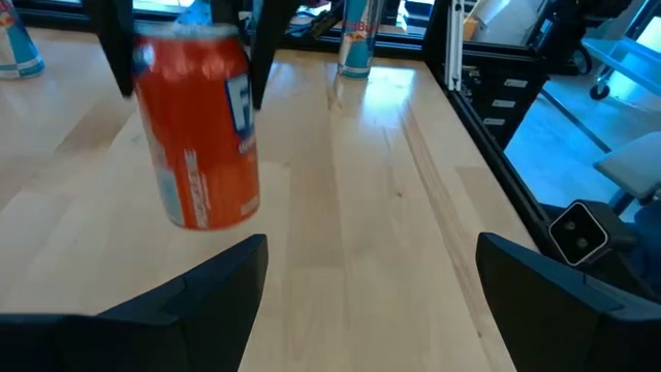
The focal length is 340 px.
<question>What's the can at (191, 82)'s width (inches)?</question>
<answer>around 2.2 inches</answer>
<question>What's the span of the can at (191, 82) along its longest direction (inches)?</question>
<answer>around 4.3 inches</answer>
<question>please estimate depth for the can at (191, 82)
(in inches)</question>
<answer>around 6.1 inches</answer>
